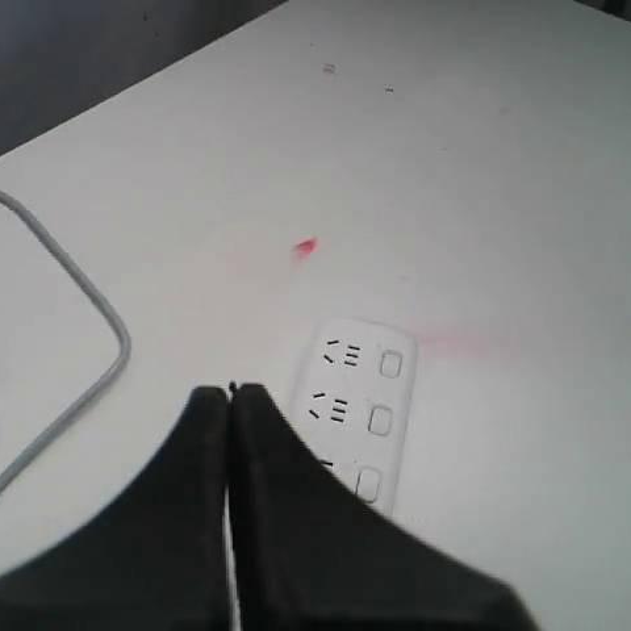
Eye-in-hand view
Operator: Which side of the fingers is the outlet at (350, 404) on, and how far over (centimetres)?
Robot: 7.9 right
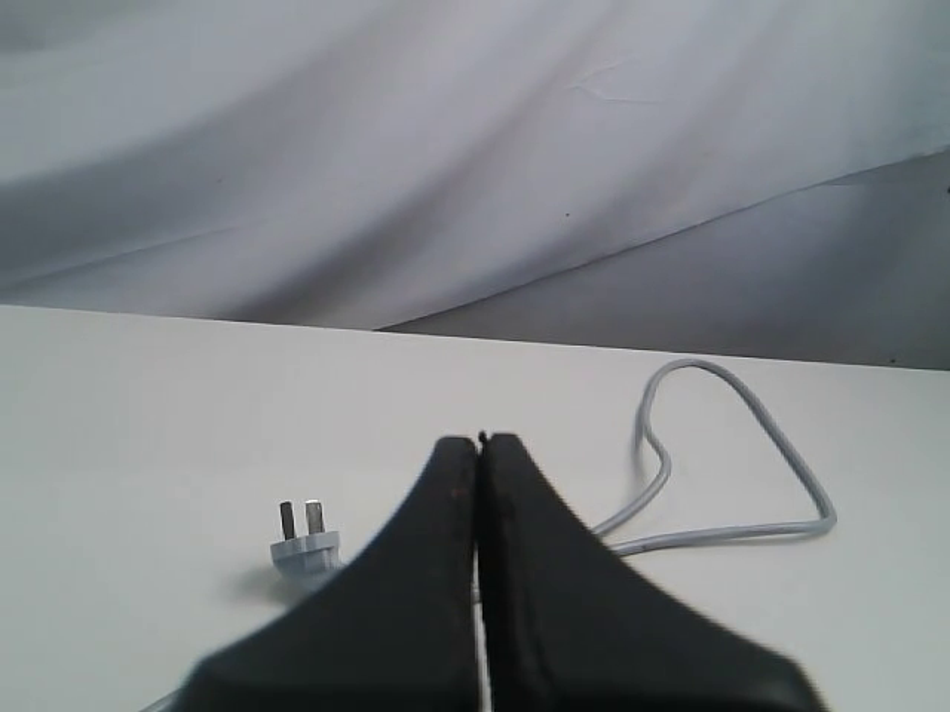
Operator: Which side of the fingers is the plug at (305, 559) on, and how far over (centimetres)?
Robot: 8.9 left
